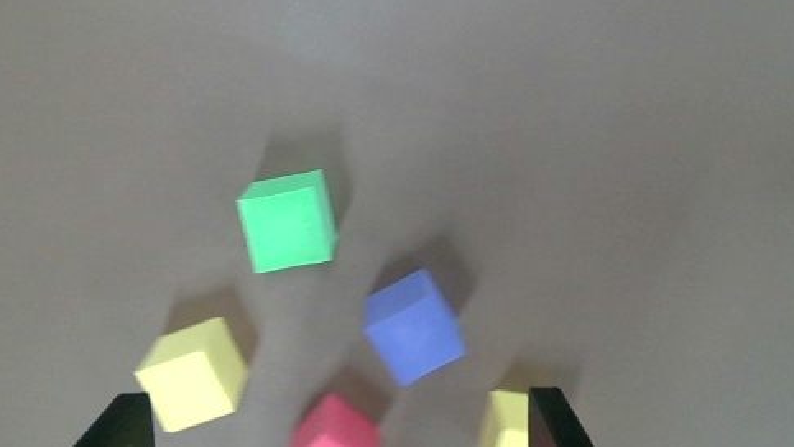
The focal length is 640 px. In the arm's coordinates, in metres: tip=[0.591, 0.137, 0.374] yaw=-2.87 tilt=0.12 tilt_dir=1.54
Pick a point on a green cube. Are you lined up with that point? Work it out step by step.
Green cube: pixel (286, 212)
Spot straight below the gripper: (382, 138)
Offset right in the picture ≈ -0.071 m
Offset up in the picture ≈ -0.046 m
Picture right, in the arm's axes = (cos(yaw), sin(yaw)) = (cos(-2.87), sin(-2.87)) = (-0.963, -0.268)
Picture up, in the arm's axes = (-sin(yaw), cos(yaw)) = (0.268, -0.963)
Move = offset right × picture right + offset up × picture up = -0.071 × (-0.963, -0.268) + (-0.046) × (0.268, -0.963) = (0.056, 0.063) m
Target = tip + move = (0.591, 0.137) + (0.056, 0.063) = (0.647, 0.200) m
Distance to move = √(0.056² + 0.063²) = 0.084 m
Lined up (within 0.02 m)? 0.084 ≥ 0.02, so no
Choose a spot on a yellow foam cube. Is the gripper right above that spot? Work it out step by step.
Yellow foam cube: pixel (505, 426)
Spot straight below the gripper: (382, 138)
Offset right in the picture ≈ 0.103 m
Offset up in the picture ≈ -0.236 m
Picture right, in the arm's axes = (cos(yaw), sin(yaw)) = (cos(-2.87), sin(-2.87)) = (-0.963, -0.268)
Picture up, in the arm's axes = (-sin(yaw), cos(yaw)) = (0.268, -0.963)
Move = offset right × picture right + offset up × picture up = 0.103 × (-0.963, -0.268) + (-0.236) × (0.268, -0.963) = (-0.162, 0.200) m
Target = tip + move = (0.591, 0.137) + (-0.162, 0.200) = (0.429, 0.337) m
Distance to move = √((-0.162)² + 0.200²) = 0.257 m
Lined up (within 0.02 m)? 0.257 ≥ 0.02, so no
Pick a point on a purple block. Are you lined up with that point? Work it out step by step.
Purple block: pixel (410, 322)
Spot straight below the gripper: (382, 138)
Offset right in the picture ≈ 0.023 m
Offset up in the picture ≈ -0.138 m
Picture right, in the arm's axes = (cos(yaw), sin(yaw)) = (cos(-2.87), sin(-2.87)) = (-0.963, -0.268)
Picture up, in the arm's axes = (-sin(yaw), cos(yaw)) = (0.268, -0.963)
Move = offset right × picture right + offset up × picture up = 0.023 × (-0.963, -0.268) + (-0.138) × (0.268, -0.963) = (-0.059, 0.127) m
Target = tip + move = (0.591, 0.137) + (-0.059, 0.127) = (0.532, 0.264) m
Distance to move = √((-0.059)² + 0.127²) = 0.140 m
Lined up (within 0.02 m)? 0.140 ≥ 0.02, so no
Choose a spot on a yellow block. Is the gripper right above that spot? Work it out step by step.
Yellow block: pixel (191, 373)
Spot straight below the gripper: (382, 138)
Offset right in the picture ≈ -0.154 m
Offset up in the picture ≈ -0.181 m
Picture right, in the arm's axes = (cos(yaw), sin(yaw)) = (cos(-2.87), sin(-2.87)) = (-0.963, -0.268)
Picture up, in the arm's axes = (-sin(yaw), cos(yaw)) = (0.268, -0.963)
Move = offset right × picture right + offset up × picture up = -0.154 × (-0.963, -0.268) + (-0.181) × (0.268, -0.963) = (0.100, 0.216) m
Target = tip + move = (0.591, 0.137) + (0.100, 0.216) = (0.691, 0.353) m
Distance to move = √(0.100² + 0.216²) = 0.238 m
Lined up (within 0.02 m)? 0.238 ≥ 0.02, so no
